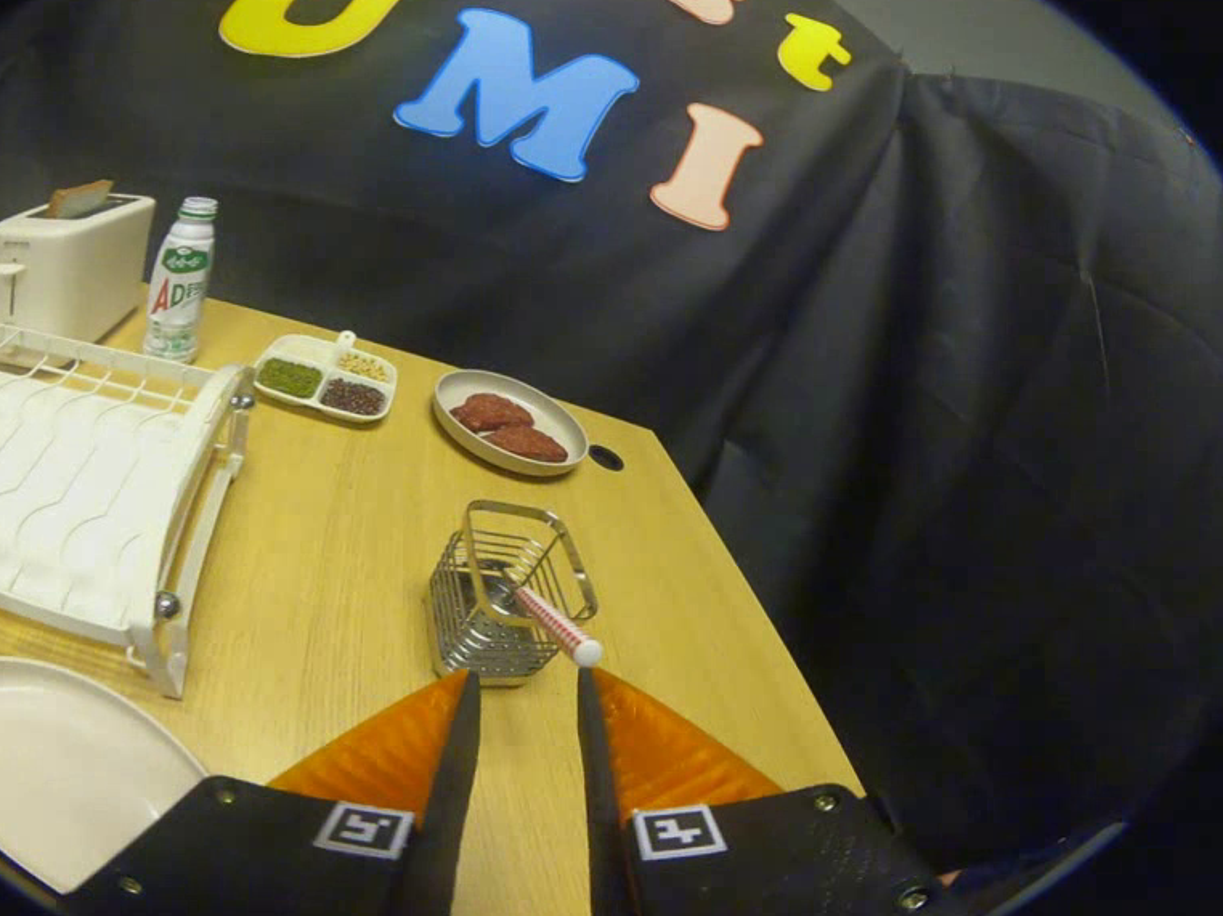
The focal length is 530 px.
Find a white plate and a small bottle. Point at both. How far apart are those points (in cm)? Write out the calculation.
White plate: at (463, 384), depth ~ 63.0 cm
Small bottle: at (178, 284), depth ~ 36.1 cm
Gap in the image plane ~ 24.1 cm
Depth gap = 63.0 - 36.1 = 26.9 cm
Distance = sqrt(gap in the image plane**2 + depth gap**2) = sqrt(24.1**2 + 26.9**2) = 36.1 cm
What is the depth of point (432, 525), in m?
0.411
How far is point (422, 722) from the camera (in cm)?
11.1
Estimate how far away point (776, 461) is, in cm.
97.6
